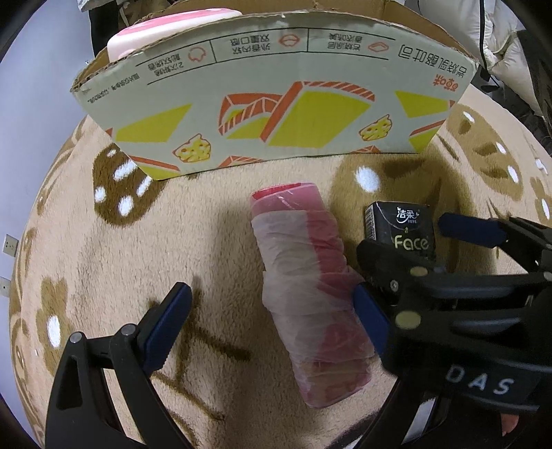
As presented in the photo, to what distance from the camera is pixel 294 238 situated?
114mm

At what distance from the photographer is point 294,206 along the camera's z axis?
12.0 centimetres

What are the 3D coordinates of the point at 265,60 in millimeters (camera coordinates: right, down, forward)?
(-3, -73, 73)

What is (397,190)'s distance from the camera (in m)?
0.141

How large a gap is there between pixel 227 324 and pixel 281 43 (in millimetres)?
148

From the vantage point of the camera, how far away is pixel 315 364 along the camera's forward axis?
9.2 cm

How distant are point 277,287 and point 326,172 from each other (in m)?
0.090

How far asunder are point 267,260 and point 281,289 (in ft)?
0.058

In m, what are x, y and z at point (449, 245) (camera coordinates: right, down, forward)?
(0.138, 0.015, 0.123)

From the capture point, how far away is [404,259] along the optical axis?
7.5cm

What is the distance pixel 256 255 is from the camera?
0.130 metres

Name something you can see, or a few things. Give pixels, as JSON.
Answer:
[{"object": "carpet", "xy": [86, 241]}]

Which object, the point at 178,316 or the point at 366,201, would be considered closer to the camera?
the point at 178,316

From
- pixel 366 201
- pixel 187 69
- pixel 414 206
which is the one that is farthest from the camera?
pixel 366 201

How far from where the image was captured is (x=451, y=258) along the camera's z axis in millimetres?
120

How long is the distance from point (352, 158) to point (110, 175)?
0.708 feet

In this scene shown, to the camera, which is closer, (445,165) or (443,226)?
(443,226)

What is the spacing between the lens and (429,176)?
0.467 feet
